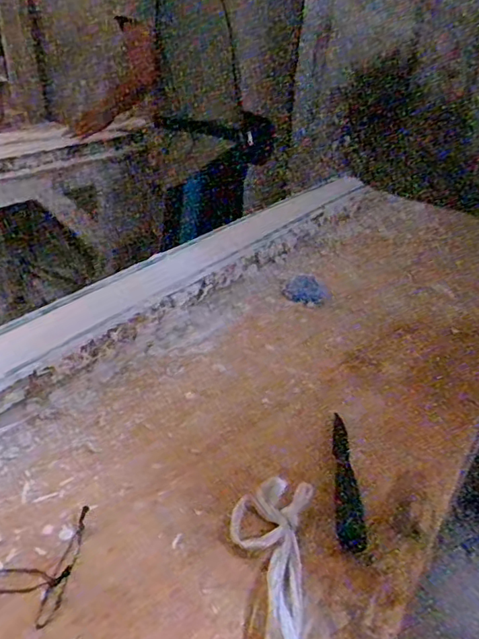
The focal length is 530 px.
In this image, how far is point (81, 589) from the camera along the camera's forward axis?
0.47 m

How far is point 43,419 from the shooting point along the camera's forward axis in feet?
2.12

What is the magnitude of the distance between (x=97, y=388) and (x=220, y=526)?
269mm

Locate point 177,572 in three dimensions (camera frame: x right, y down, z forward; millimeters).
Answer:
(-57, 232, 496)

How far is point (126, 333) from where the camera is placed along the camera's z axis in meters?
0.77

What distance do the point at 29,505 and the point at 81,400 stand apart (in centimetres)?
16.5

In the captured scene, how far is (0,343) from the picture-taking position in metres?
0.70

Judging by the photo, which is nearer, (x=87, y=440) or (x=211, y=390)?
(x=87, y=440)

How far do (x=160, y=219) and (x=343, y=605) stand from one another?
144.4 centimetres

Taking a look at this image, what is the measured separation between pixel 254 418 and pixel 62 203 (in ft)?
4.42

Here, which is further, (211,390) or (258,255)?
(258,255)

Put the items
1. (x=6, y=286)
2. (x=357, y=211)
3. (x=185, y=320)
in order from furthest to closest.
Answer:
(x=6, y=286), (x=357, y=211), (x=185, y=320)

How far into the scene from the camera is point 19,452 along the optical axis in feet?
1.96

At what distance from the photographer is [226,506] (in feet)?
1.81

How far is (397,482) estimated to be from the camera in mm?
598

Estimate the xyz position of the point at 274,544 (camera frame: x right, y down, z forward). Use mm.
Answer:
(33, 211, 507)

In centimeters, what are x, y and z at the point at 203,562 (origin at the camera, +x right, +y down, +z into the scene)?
(-3.3, 22.6, 50.2)

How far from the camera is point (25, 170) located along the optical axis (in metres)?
1.62

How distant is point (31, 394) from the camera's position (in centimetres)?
67.0

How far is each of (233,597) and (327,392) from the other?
32.6cm

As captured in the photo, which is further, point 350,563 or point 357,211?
point 357,211

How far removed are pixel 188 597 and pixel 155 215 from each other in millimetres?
1419

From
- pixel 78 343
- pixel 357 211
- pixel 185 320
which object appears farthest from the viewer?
pixel 357 211
